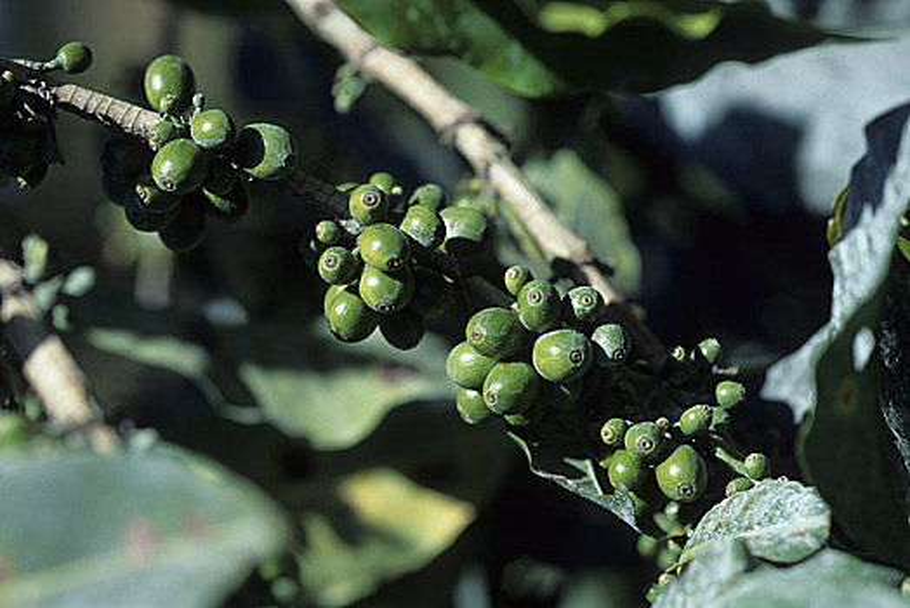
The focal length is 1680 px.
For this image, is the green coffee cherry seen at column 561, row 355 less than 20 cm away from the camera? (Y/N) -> N
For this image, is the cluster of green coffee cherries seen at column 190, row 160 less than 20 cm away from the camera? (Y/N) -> N
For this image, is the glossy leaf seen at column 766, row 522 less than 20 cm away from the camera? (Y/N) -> N
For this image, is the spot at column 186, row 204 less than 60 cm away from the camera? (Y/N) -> Y
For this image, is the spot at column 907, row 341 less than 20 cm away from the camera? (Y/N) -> N
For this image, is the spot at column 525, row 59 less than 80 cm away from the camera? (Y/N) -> Y
